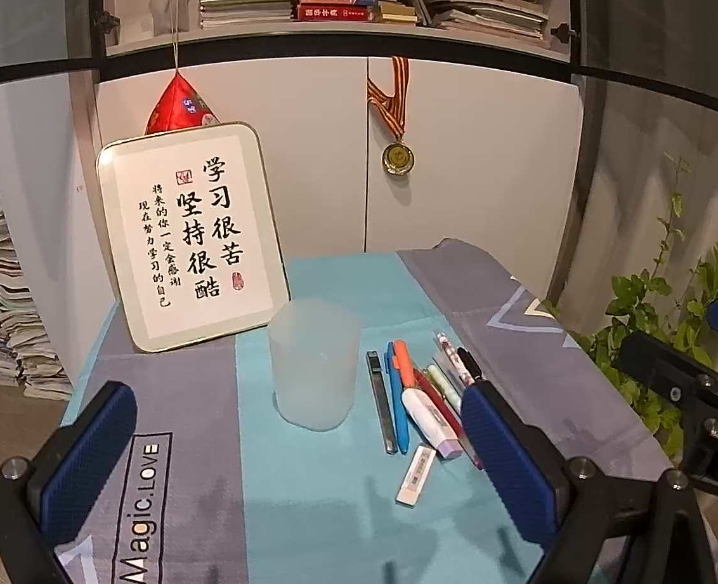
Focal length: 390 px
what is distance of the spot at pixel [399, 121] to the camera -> 68.3 centimeters
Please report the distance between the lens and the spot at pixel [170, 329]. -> 39.2 centimeters
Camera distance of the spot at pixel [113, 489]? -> 24.1 centimeters
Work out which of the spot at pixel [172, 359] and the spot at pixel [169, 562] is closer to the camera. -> the spot at pixel [169, 562]
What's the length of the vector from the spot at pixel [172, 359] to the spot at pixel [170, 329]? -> 3.5 centimeters
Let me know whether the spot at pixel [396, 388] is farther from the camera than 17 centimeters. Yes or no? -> yes
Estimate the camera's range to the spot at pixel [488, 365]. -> 40.5 centimeters
